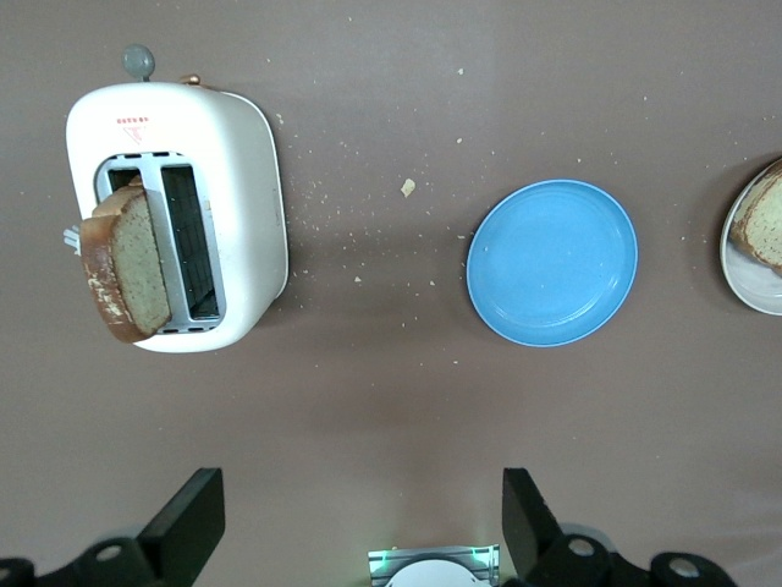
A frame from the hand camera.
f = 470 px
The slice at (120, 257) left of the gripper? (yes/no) yes
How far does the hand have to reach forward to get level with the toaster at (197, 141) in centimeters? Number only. 21.3
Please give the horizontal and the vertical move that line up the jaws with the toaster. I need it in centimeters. left 14.2 and up 16.6
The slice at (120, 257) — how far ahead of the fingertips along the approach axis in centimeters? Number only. 17.4
